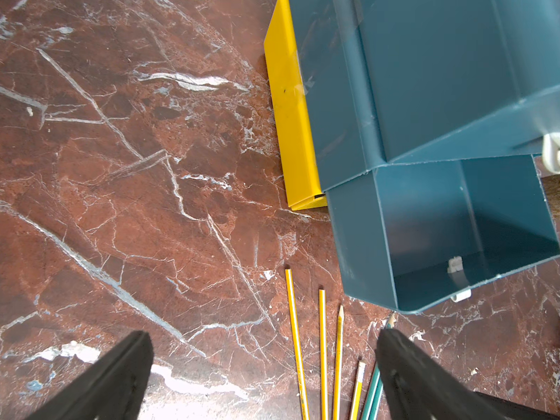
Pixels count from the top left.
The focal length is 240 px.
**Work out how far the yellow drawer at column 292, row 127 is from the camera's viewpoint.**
~24.5cm

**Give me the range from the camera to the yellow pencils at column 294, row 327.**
~26.6cm

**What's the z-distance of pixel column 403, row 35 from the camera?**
~12.9cm

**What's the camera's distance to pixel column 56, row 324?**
~19.3cm

